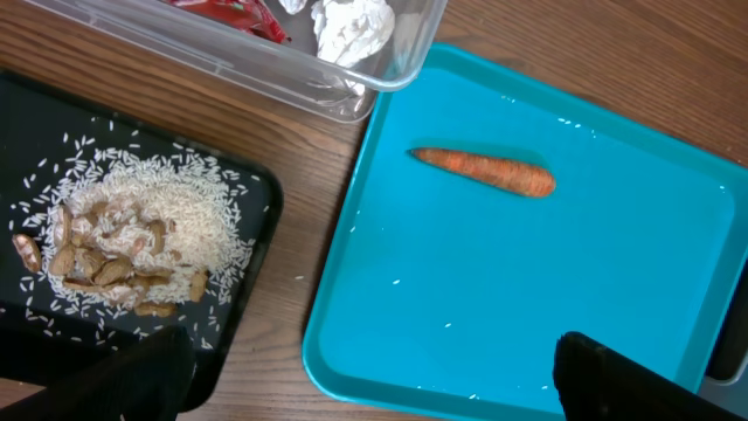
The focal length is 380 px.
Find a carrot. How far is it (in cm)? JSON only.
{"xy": [520, 177], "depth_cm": 31.0}
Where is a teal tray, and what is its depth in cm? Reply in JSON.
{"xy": [473, 269], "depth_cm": 33.8}
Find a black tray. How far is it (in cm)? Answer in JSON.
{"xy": [44, 112], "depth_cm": 25.6}
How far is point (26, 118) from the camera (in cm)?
25.4
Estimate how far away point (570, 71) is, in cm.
33.7
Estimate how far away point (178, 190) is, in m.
0.277
